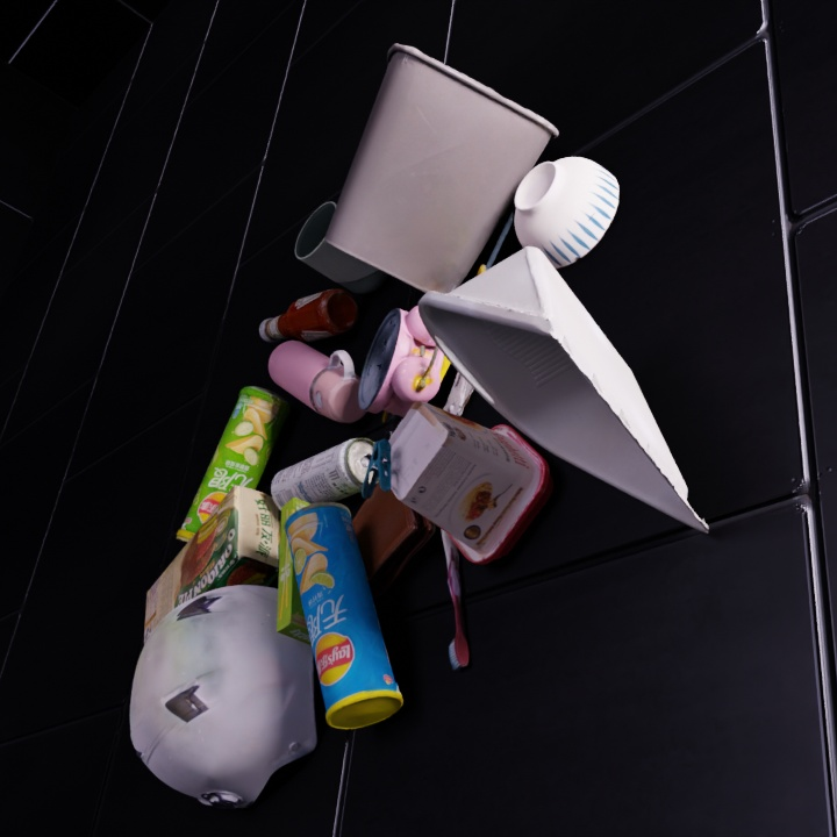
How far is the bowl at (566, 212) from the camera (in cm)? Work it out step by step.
Edge pixels: (566, 157), (566, 267)
Real size across the view: about 11.2 cm
Size in pixels = 267 - 157 = 110 px
Focal length: about 1070 px
Distance = focal length * real size / size in pixels = 1070 * 11.2 / 110 = 108.9 cm
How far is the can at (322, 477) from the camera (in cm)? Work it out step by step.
Edge pixels: (271, 495), (374, 449)
Real size across the view: about 12.9 cm
Size in pixels = sqrt((374 - 271)^2 + (495 - 449)^2) = 113 px
Distance = focal length * real size / size in pixels = 1070 * 12.9 / 113 = 122.2 cm
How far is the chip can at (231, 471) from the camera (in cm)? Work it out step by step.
Edge pixels: (254, 386), (185, 542)
Real size across the view: about 22.1 cm
Size in pixels = sqrt((254 - 185)^2 + (542 - 386)^2) = 171 px
Distance = focal length * real size / size in pixels = 1070 * 22.1 / 171 = 138.3 cm
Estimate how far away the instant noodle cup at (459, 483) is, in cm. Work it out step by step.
Edge pixels: (403, 417), (527, 525)
Real size across the view: about 14.9 cm
Size in pixels = sqrt((527 - 403)^2 + (525 - 417)^2) = 164 px
Distance = focal length * real size / size in pixels = 1070 * 14.9 / 164 = 97.2 cm
